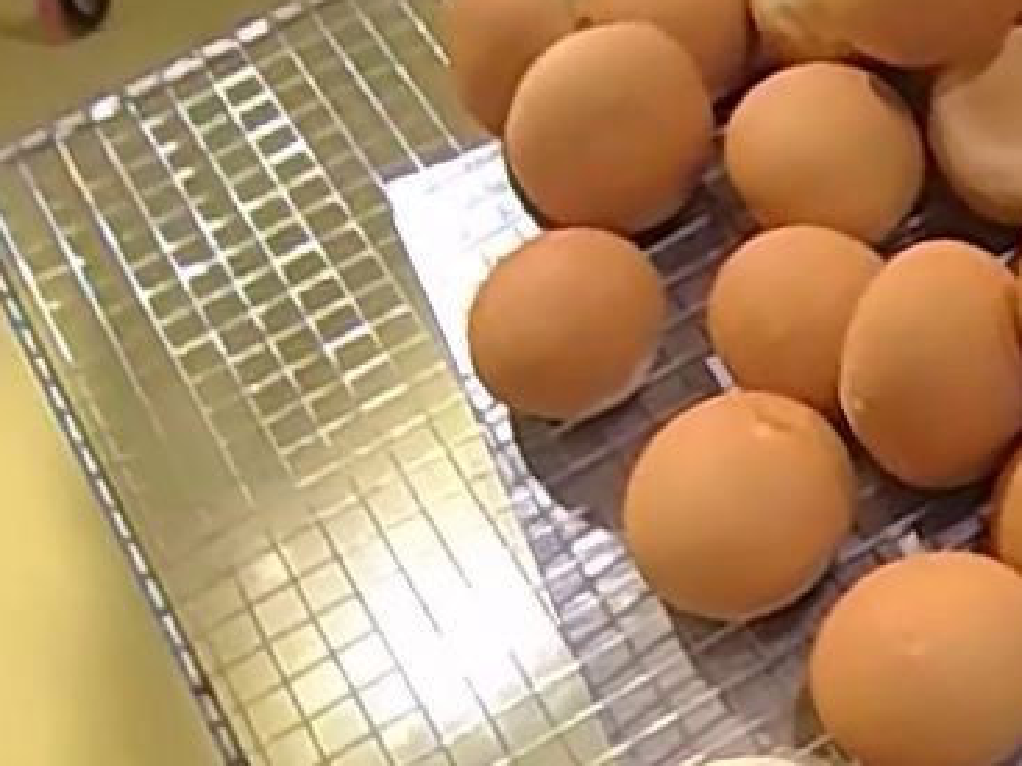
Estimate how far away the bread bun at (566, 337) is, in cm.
72.8
